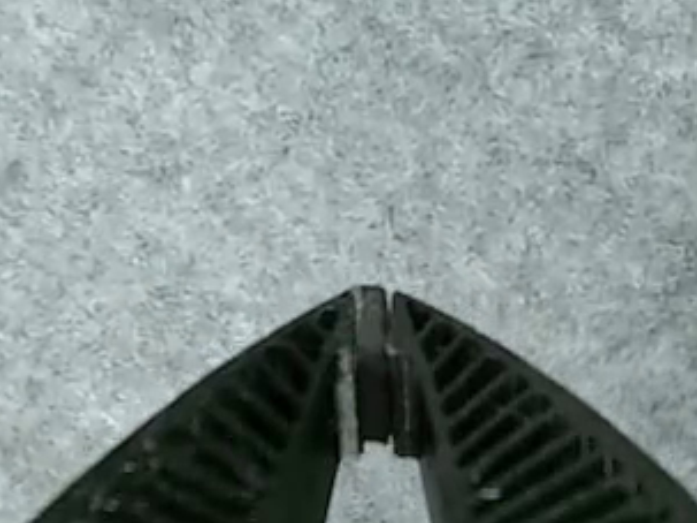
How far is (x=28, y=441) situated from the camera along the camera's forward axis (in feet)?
0.730

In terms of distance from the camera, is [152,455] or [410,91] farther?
[410,91]

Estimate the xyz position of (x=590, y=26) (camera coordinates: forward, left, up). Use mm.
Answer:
(185, -44, 42)

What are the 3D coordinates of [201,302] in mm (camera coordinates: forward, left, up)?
(209, 29, -8)

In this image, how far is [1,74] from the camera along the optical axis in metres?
0.210

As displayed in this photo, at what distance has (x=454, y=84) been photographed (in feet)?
0.628

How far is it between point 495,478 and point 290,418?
25mm

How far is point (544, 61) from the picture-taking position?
0.187m

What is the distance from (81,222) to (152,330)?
26mm

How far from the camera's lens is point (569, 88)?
187mm

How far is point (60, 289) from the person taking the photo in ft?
0.705

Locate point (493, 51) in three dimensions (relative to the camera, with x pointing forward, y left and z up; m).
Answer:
(0.189, -0.027, 0.038)

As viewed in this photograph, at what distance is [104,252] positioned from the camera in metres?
0.212

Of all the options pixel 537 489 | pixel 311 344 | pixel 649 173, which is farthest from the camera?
pixel 649 173

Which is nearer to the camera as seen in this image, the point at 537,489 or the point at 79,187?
the point at 537,489

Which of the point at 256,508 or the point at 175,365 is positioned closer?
the point at 256,508

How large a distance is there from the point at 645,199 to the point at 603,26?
0.032 metres

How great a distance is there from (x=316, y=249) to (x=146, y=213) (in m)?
0.035

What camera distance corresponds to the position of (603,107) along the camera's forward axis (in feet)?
0.612

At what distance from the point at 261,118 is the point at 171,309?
4.2 cm

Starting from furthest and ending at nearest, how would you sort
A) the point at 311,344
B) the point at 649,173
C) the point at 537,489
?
1. the point at 649,173
2. the point at 311,344
3. the point at 537,489

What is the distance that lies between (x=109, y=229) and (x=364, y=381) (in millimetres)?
102

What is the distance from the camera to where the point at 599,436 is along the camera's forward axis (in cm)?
10.2
